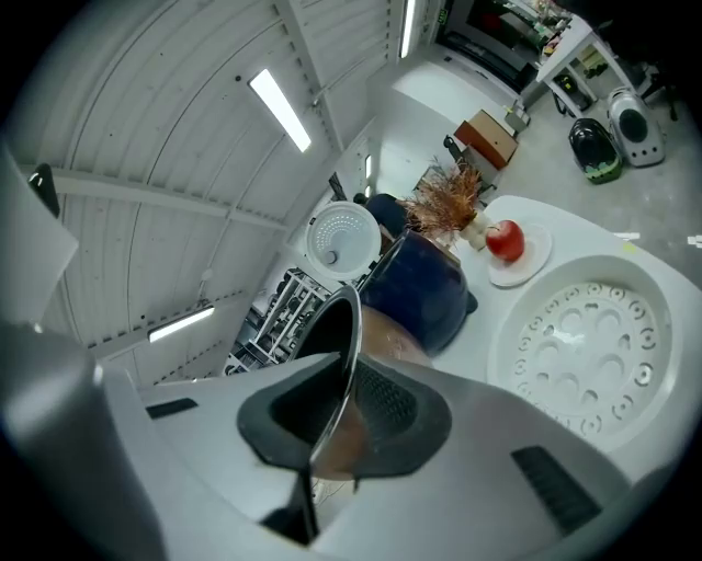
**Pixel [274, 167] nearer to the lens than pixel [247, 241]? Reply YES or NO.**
YES.

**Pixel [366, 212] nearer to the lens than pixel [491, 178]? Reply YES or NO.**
YES.

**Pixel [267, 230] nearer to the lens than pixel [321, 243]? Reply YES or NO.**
NO.

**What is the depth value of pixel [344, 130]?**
Approx. 2.71 m.

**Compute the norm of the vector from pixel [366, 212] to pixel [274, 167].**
Approx. 2.41 m.

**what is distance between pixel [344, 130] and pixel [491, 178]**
Approx. 2.86 m.

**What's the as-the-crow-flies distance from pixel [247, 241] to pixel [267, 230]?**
Approx. 0.48 m.

